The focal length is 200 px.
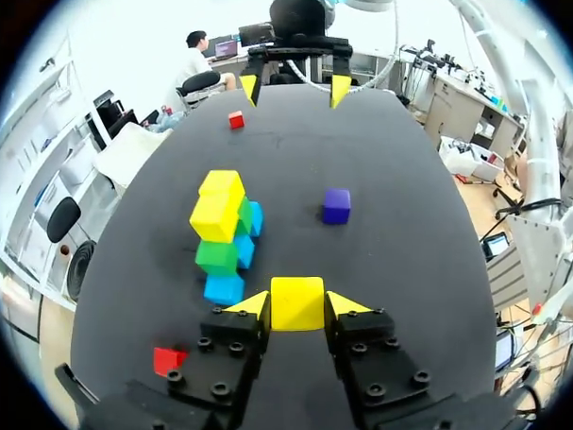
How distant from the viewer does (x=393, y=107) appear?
45.6 cm

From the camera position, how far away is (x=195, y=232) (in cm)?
25.8

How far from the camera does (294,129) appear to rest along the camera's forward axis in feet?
1.29

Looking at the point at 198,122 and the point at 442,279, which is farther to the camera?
the point at 198,122

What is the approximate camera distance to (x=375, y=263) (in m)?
0.21

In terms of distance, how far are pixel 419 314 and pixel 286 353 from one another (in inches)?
5.91

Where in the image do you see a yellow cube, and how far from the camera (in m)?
(297, 303), 0.104 m

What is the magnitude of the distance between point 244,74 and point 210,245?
0.654ft

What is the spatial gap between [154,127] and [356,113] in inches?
77.78

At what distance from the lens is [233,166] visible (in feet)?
1.10

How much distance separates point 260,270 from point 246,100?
53.8cm

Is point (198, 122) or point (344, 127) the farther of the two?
point (198, 122)

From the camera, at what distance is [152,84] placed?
1608 millimetres

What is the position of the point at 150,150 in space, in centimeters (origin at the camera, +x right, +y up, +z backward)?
(-100.1, 47.1, -115.4)

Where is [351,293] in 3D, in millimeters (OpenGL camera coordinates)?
(69, -84, -192)

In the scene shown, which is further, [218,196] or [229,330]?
[218,196]

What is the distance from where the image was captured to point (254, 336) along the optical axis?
0.226 feet

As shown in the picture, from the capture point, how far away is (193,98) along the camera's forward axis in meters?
1.75
